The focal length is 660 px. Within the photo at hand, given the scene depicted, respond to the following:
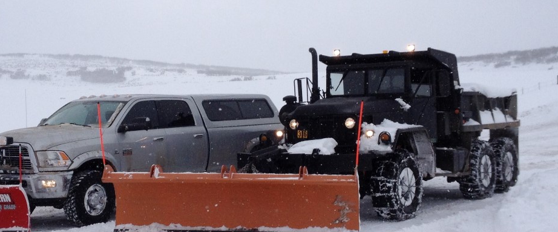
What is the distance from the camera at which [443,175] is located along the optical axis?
32.6ft

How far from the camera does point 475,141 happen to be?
10884 millimetres

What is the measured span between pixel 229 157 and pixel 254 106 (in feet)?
4.35

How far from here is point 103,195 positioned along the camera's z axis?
847 centimetres

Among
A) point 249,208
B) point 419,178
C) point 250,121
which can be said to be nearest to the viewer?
point 249,208

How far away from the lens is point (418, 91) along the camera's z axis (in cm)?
973

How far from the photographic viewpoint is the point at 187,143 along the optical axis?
9672mm

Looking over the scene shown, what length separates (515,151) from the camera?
480 inches

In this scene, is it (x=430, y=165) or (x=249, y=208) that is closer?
(x=249, y=208)

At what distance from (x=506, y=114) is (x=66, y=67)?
206ft

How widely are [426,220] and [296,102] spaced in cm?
263

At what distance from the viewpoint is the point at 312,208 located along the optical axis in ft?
22.7

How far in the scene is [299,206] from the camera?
6979 millimetres

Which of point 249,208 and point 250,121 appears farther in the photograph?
point 250,121

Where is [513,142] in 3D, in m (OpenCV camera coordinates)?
(4.26, 0.49, 12.26)

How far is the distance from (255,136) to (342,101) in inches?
75.1

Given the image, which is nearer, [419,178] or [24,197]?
[24,197]

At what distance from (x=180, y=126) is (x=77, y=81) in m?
47.8

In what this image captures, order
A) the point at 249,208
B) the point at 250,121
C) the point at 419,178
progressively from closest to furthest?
the point at 249,208, the point at 419,178, the point at 250,121

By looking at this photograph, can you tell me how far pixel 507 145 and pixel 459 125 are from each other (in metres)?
1.99

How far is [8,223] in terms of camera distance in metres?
7.36

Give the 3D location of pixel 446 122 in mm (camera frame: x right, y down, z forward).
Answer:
(2552, 102, 10206)

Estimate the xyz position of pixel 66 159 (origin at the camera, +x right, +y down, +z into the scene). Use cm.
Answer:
(-268, 55, 814)
